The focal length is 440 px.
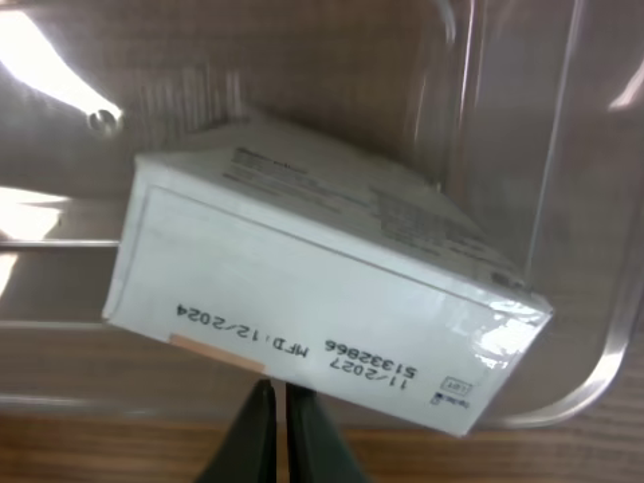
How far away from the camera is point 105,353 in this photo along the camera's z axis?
0.215 meters

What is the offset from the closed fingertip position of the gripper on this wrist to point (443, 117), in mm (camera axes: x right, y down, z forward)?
(55, -84, 83)

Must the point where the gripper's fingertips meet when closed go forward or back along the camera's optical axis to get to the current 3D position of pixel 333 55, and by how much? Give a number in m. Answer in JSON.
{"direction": "forward", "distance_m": 0.075}

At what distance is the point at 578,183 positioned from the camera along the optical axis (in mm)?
187

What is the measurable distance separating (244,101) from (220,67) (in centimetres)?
1.6

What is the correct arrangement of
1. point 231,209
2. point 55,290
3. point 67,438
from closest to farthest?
1. point 231,209
2. point 55,290
3. point 67,438

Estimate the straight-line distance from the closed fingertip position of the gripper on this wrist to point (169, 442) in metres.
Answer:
0.163

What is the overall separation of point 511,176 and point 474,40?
56mm

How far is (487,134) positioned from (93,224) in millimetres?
176

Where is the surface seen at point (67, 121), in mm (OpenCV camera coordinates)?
(-109, -51, 177)

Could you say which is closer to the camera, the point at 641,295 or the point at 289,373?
the point at 289,373

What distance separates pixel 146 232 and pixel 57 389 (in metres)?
0.215

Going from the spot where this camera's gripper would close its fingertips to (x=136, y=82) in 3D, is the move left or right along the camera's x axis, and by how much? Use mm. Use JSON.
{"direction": "left", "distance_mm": 69}

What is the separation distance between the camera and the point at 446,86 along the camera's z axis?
6.86 inches

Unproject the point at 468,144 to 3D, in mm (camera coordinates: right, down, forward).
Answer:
(60, -40, 182)

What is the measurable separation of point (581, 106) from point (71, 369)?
265mm

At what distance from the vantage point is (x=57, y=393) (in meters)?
0.222

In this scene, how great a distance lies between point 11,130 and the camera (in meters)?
0.179

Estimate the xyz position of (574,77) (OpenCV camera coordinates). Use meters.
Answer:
(0.097, -0.063, 0.173)

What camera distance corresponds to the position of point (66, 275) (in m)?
0.201

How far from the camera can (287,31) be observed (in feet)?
0.548

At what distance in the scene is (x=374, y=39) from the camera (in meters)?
0.168

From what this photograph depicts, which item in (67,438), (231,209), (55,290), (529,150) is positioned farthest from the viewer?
(67,438)

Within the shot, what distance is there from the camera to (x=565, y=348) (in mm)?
212

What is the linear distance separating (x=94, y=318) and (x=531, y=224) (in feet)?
0.684

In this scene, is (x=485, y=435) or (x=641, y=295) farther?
(x=485, y=435)
